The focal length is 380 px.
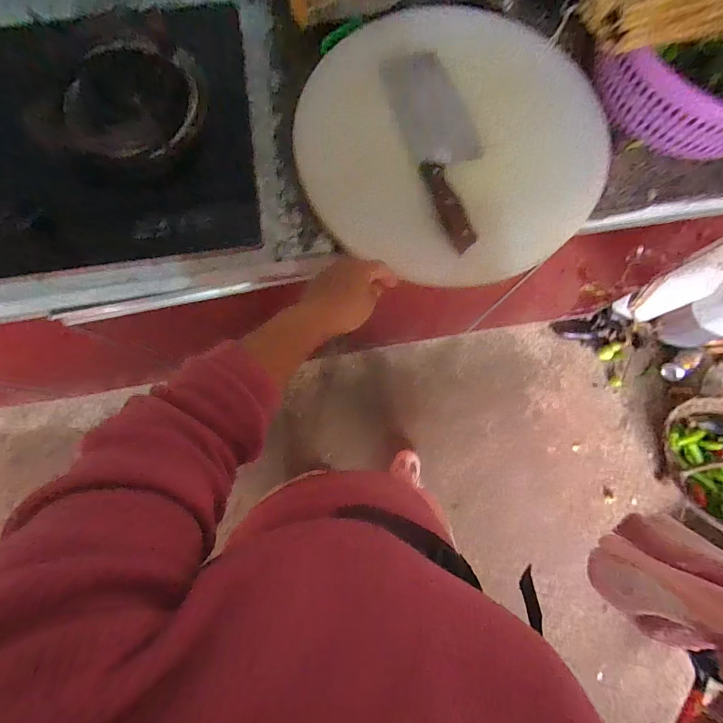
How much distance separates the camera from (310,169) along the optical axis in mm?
470

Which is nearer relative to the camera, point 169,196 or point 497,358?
point 169,196

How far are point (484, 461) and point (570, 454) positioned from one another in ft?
0.902

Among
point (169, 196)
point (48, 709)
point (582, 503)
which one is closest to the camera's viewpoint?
point (48, 709)

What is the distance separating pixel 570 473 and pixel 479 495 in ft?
0.981

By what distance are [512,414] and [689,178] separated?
2.653ft

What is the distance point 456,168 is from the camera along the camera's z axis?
48.0cm

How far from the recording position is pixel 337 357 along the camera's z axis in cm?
119.4

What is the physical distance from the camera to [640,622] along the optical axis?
326mm

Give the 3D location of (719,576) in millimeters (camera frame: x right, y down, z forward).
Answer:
(296, 179, 317)

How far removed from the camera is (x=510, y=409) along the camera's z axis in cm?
120.7

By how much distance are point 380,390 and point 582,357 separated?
65.0 centimetres

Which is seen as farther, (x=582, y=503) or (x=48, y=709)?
(x=582, y=503)

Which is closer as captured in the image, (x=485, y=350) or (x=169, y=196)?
(x=169, y=196)

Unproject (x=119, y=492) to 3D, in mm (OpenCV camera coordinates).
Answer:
(-128, 69, 194)

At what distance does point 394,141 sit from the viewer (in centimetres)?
47.1

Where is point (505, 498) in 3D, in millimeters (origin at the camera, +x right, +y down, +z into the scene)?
(429, 413, 1132)

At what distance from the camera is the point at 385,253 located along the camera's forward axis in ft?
1.593

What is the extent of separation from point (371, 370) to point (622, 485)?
0.835 meters

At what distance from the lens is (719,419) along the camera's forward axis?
1.090 meters

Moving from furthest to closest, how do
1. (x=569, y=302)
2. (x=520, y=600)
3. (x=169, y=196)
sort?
(x=569, y=302)
(x=520, y=600)
(x=169, y=196)

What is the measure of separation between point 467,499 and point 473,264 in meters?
0.861

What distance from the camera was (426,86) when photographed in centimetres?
48.7
